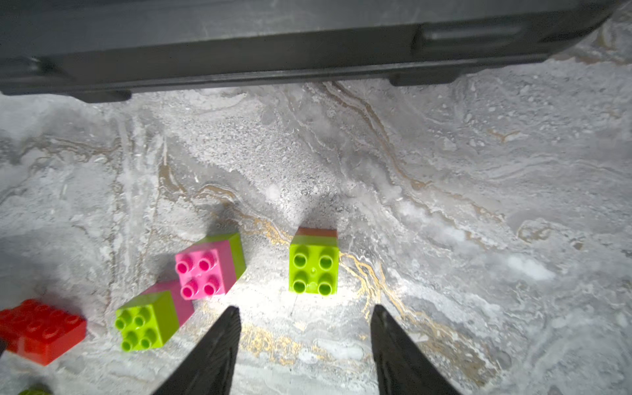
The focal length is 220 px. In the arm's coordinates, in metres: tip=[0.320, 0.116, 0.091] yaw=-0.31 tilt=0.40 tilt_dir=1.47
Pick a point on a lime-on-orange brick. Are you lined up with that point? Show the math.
Lime-on-orange brick: pixel (314, 268)
Spot straight below the gripper: (314, 272)
Error right in the image ≈ -0.001 m
Error up in the image ≈ 0.002 m
Image right, in the arm's axes = (cos(yaw), sin(yaw)) = (cos(-0.31), sin(-0.31)) = (0.952, -0.305)
Image up, in the arm's axes = (-sin(yaw), cos(yaw)) = (0.305, 0.952)
Move = error right * image right + error up * image up = -0.001 * (0.952, -0.305) + 0.002 * (0.305, 0.952) = (0.000, 0.002) m
Goal = tip + move = (0.320, 0.116) + (0.000, 0.002) = (0.320, 0.118) m
Distance to move = sqrt(0.000^2 + 0.002^2) = 0.002 m
Lined up (within 0.02 m)? 0.002 < 0.02, so yes
